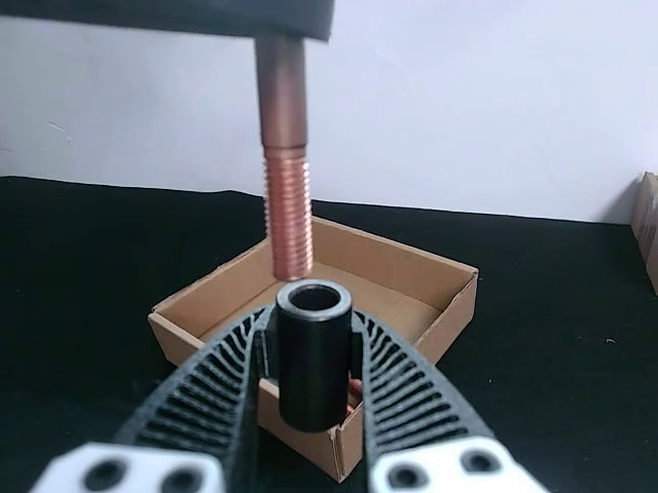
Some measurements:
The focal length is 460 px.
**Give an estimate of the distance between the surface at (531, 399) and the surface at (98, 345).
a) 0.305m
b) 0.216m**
a)

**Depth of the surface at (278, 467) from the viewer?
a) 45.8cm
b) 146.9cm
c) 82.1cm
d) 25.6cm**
d)

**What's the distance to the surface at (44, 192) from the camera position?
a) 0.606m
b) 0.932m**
a)

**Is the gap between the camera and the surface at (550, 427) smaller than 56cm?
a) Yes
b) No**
a)

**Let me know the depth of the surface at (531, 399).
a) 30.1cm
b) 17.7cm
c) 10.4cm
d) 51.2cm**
a)

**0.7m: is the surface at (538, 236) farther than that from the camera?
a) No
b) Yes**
a)

